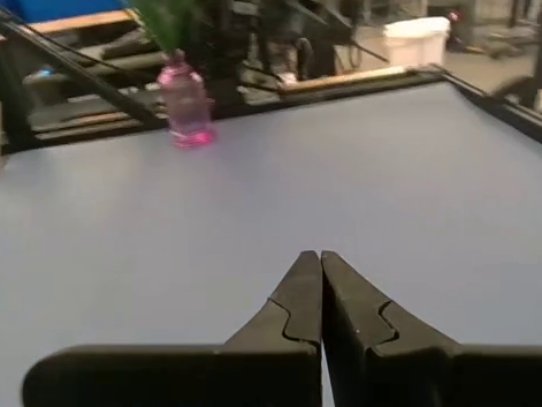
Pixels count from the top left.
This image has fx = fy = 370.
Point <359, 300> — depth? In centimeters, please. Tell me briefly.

Point <359, 300> is at a depth of 7.3 cm.

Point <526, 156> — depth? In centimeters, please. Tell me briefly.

Point <526, 156> is at a depth of 40.5 cm.

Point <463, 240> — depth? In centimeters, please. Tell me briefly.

Point <463, 240> is at a depth of 30.1 cm.

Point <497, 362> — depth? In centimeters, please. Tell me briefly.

Point <497, 362> is at a depth of 3.3 cm.

